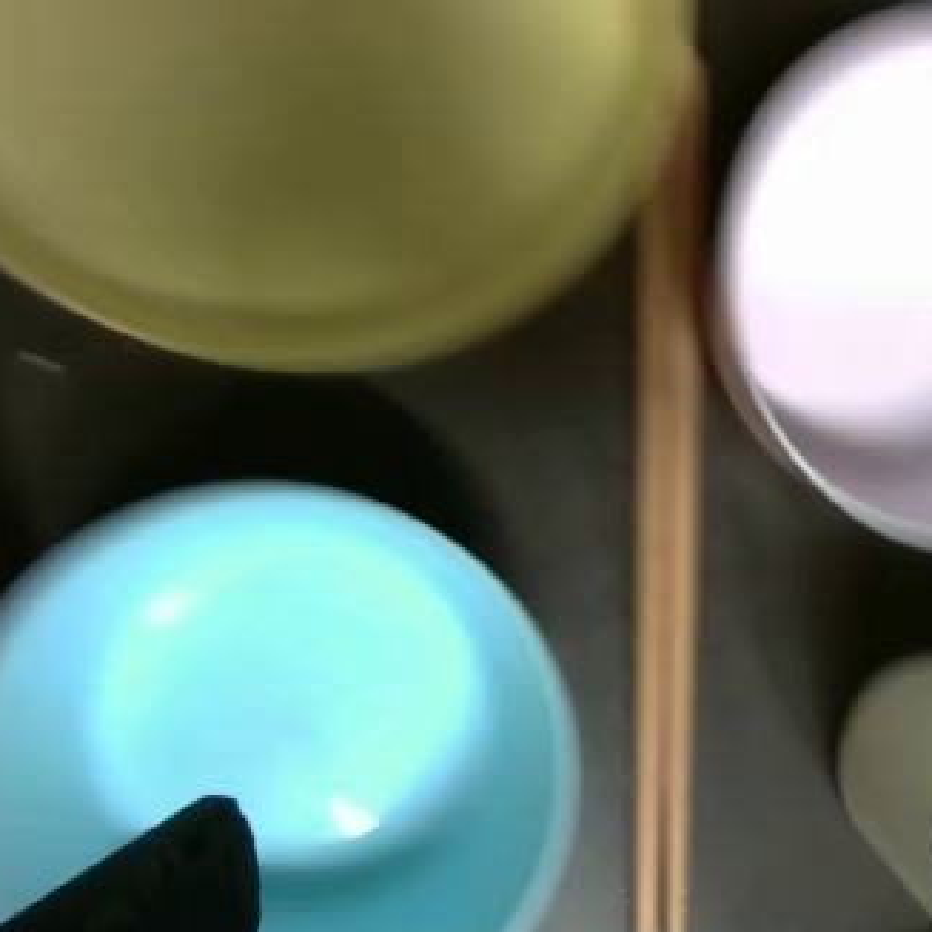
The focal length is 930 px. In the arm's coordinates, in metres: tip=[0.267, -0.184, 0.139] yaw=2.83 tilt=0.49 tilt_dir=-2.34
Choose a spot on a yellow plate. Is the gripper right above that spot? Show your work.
Yellow plate: at (303, 183)
Where the gripper would land: (457, 639)
Gap right in the image ≈ -0.038 m
Gap up in the image ≈ 0.111 m
Image right, in the arm's axes = (cos(yaw), sin(yaw)) = (cos(2.83), sin(2.83)) = (-0.952, 0.307)
Image up, in the arm's axes = (-sin(yaw), cos(yaw)) = (-0.307, -0.952)
Move = gap right * image right + gap up * image up = -0.038 * (-0.952, 0.307) + 0.111 * (-0.307, -0.952) = (0.002, -0.117) m
Target = tip + move = (0.267, -0.184) + (0.002, -0.117) = (0.269, -0.301) m
Length of the move = sqrt(0.002^2 + (-0.117)^2) = 0.117 m
Lined up (within 0.02 m)? 0.117 >= 0.02, so no
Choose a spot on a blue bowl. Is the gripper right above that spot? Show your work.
Blue bowl: at (257, 651)
Where the gripper would land: (457, 639)
Gap right in the image ≈ -0.048 m
Gap up in the image ≈ -0.003 m
Image right, in the arm's axes = (cos(yaw), sin(yaw)) = (cos(2.83), sin(2.83)) = (-0.952, 0.307)
Image up, in the arm's axes = (-sin(yaw), cos(yaw)) = (-0.307, -0.952)
Move = gap right * image right + gap up * image up = -0.048 * (-0.952, 0.307) + (-0.003) * (-0.307, -0.952) = (0.047, -0.012) m
Target = tip + move = (0.267, -0.184) + (0.047, -0.012) = (0.314, -0.196) m
Length of the move = sqrt(0.047^2 + (-0.012)^2) = 0.049 m
Lined up (within 0.02 m)? 0.049 >= 0.02, so no
